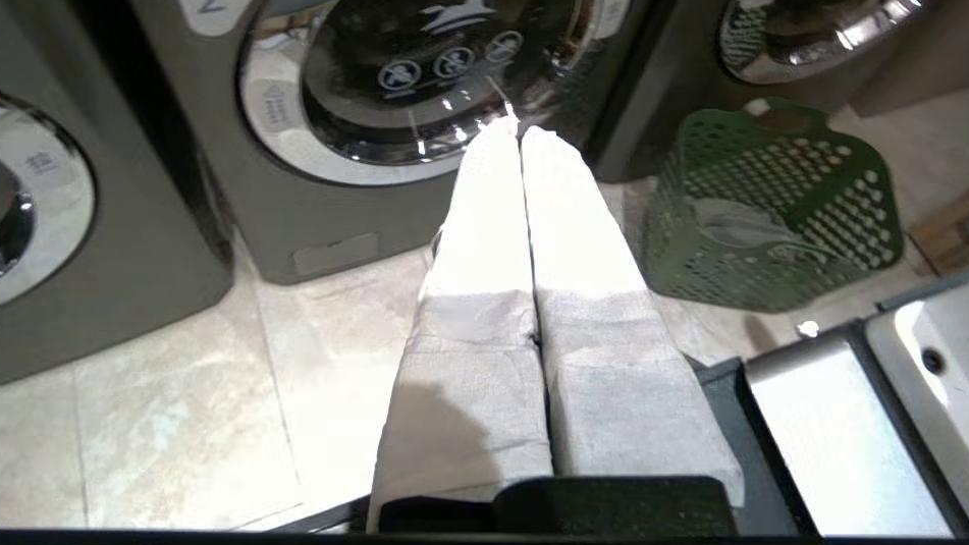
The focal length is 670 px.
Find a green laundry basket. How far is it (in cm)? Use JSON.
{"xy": [812, 202], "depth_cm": 132.9}
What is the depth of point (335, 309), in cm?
125.6
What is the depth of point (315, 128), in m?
0.871
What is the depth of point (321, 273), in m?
1.264
